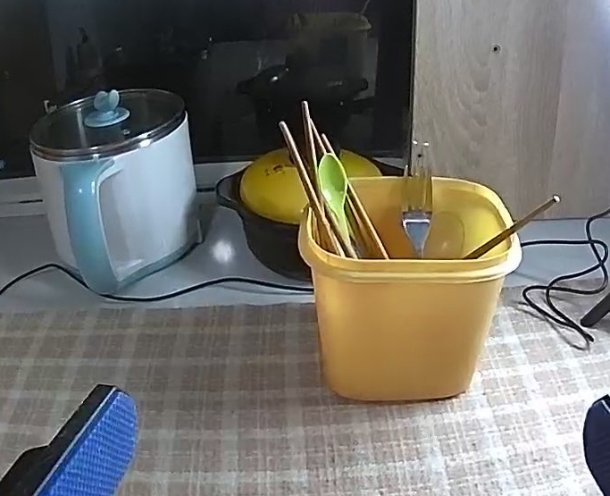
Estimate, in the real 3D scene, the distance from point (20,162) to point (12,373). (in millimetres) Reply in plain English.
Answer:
The vector from point (20,162) to point (12,373) has a length of 375 mm.
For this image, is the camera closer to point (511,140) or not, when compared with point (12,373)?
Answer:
no
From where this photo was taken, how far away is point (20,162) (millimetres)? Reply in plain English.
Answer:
Point (20,162) lies at roughly 698 mm from the camera.
